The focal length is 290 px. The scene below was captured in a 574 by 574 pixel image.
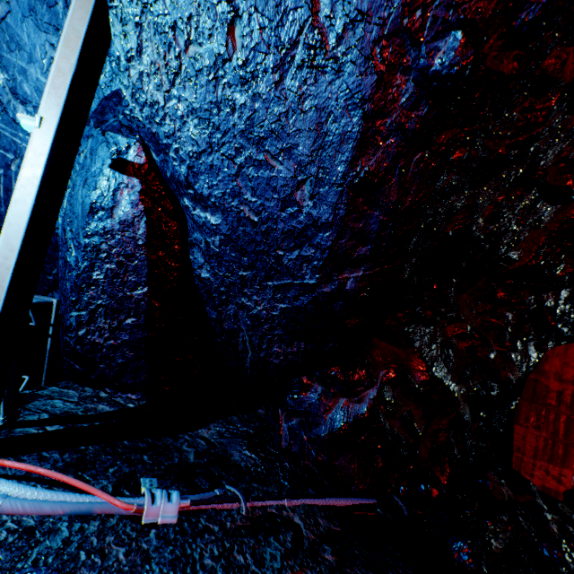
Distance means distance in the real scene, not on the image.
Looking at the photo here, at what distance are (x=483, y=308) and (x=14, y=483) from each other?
11.7 ft

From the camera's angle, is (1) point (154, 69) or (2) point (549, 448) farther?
(2) point (549, 448)

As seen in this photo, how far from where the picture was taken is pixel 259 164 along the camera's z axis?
155 centimetres

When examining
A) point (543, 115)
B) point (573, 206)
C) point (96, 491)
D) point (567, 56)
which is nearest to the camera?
point (567, 56)

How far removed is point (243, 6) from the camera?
1.16m

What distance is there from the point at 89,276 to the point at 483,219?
2952 millimetres

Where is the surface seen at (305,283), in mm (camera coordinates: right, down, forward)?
(121, -21, 1889)

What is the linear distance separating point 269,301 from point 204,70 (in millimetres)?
1423

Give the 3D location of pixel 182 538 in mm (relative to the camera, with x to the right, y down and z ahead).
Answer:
(-545, 1311, 1496)

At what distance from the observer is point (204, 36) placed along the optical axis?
1.28 m

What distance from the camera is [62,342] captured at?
2.63 metres

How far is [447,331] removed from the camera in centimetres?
269

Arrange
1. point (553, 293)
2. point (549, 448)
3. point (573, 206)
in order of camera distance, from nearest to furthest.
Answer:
point (573, 206) < point (553, 293) < point (549, 448)

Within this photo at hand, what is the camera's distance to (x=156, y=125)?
1.65 metres

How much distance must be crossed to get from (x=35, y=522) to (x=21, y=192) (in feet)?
5.48

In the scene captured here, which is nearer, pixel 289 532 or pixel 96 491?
pixel 96 491

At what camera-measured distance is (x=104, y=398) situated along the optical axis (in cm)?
283

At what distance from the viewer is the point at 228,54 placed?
4.24ft

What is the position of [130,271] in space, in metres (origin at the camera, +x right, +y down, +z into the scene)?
(-1.33, -0.13, 2.45)

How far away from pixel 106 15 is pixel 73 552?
2.86 meters

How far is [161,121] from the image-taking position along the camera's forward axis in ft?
5.34

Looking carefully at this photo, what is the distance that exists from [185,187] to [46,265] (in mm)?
2577

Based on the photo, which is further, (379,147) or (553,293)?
(553,293)
